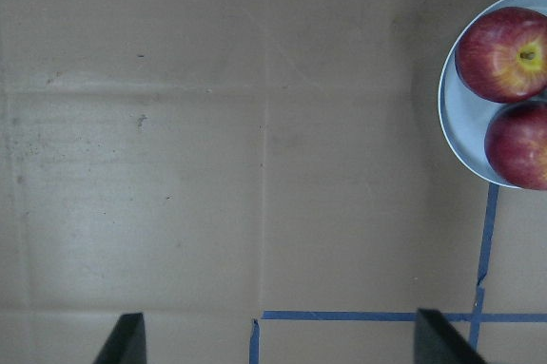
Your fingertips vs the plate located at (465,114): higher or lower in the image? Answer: lower
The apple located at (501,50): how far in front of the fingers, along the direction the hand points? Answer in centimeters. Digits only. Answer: 20.1
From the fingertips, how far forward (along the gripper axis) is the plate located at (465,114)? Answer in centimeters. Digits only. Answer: 26.7
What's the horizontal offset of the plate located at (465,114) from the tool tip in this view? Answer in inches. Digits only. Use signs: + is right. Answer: 7.8
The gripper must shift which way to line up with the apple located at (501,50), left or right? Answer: right
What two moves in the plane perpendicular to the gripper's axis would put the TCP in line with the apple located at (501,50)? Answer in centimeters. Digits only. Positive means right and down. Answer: 19.2, -12.9
